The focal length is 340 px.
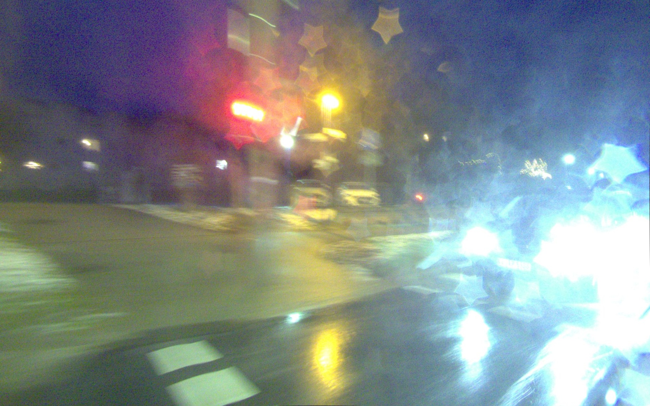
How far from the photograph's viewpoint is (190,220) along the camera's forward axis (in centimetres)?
1232

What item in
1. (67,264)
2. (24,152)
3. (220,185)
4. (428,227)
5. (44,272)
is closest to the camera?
(44,272)

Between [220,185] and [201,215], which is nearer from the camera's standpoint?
[201,215]

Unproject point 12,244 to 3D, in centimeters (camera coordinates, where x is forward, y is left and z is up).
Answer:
(754, 691, -97)

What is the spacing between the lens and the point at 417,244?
8625 mm

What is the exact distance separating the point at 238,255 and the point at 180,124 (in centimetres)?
1355

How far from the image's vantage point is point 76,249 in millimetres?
7373

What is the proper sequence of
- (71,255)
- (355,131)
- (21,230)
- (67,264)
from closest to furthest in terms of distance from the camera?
(67,264) → (71,255) → (21,230) → (355,131)

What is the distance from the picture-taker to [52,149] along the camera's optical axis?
39.7 meters

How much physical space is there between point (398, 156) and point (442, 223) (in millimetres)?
28311

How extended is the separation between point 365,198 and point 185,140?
9.11 meters

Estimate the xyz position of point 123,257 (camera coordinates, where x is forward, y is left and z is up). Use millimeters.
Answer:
(6832, 4017, -1144)

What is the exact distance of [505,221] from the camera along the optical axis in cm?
520

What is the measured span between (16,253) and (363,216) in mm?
11240

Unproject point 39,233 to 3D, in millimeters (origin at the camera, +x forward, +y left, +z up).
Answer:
(8784, 7356, -857)

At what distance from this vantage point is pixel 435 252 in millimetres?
7947

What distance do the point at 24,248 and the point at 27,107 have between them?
45726 millimetres

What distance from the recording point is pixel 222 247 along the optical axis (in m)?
8.22

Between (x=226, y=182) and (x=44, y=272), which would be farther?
(x=226, y=182)

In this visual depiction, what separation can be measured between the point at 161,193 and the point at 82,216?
3437cm

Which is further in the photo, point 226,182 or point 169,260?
point 226,182

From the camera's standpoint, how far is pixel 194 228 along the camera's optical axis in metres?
10.9

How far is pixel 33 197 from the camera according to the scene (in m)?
34.0
